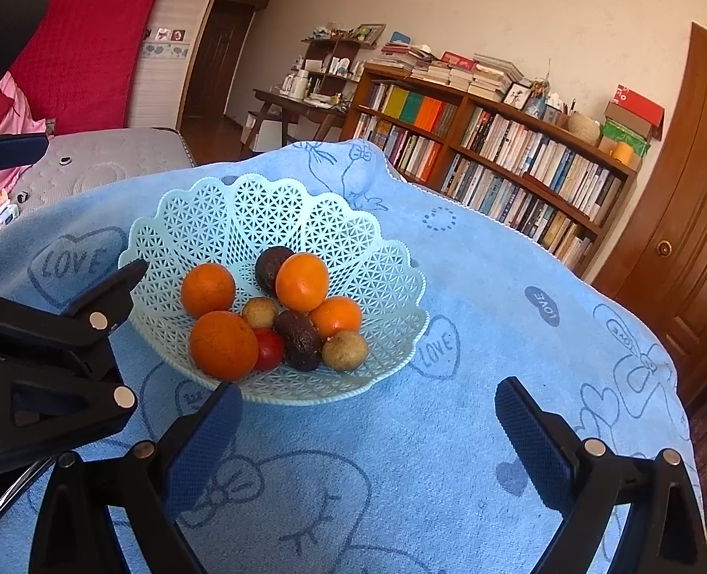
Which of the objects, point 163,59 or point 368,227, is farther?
point 163,59

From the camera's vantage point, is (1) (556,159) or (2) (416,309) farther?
(1) (556,159)

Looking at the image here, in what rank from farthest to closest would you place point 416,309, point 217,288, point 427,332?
point 427,332, point 416,309, point 217,288

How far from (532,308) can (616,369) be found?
160mm

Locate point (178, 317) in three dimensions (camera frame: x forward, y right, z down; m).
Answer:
(0.188, -0.117, 0.020)

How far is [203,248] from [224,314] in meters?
0.104

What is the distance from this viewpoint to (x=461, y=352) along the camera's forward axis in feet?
0.870

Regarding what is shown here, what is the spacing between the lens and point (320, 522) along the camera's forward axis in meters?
0.128

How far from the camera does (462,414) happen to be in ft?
0.696

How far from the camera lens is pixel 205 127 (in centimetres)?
349.1

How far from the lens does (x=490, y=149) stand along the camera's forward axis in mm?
1230

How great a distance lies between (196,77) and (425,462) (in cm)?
571.0

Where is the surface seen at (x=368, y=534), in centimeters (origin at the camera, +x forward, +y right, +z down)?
(12.8, 0.6, 12.9)

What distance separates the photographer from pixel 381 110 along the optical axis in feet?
5.634

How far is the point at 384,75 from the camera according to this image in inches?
61.22

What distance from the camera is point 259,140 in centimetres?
271.8

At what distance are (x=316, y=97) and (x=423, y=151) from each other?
39.00 inches

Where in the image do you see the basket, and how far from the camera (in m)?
(269, 210), 0.281 m
